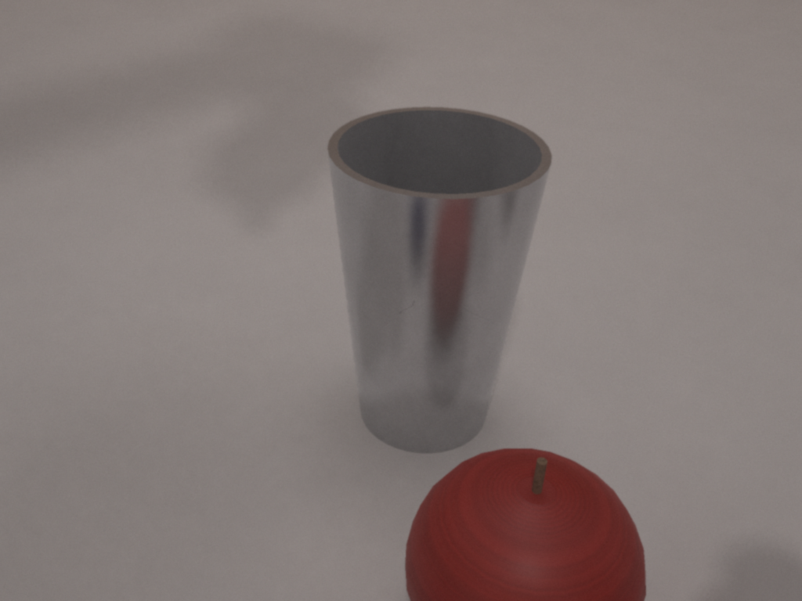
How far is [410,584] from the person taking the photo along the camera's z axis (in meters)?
0.21

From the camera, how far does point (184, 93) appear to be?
1.896ft

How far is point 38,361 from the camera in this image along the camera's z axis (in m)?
0.33

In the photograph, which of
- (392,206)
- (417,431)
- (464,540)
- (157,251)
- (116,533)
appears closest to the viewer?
(464,540)

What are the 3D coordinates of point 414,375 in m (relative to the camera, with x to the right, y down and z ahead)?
(0.004, 0.025, 0.265)

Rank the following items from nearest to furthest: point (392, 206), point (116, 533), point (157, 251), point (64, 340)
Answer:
point (392, 206) < point (116, 533) < point (64, 340) < point (157, 251)

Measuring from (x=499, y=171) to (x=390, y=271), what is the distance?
0.06 meters

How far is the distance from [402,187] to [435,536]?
0.13m

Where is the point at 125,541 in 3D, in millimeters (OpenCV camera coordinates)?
(-86, 76, 253)

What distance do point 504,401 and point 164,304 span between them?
0.16m

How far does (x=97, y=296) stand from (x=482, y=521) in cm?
23.7

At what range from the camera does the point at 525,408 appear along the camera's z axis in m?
0.31

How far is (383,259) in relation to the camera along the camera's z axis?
23.9 cm

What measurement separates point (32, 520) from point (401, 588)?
121mm

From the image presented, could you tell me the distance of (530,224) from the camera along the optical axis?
0.24 m

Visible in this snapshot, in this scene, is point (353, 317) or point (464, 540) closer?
point (464, 540)

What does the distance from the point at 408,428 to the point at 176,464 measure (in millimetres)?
82

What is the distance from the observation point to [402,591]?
242 millimetres

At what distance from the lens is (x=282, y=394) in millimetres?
313

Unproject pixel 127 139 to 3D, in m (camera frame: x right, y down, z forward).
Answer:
(-0.172, -0.101, 0.508)

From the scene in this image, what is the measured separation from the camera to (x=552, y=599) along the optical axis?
185 mm

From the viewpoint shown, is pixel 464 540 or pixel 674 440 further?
pixel 674 440

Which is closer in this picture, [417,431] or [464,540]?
[464,540]
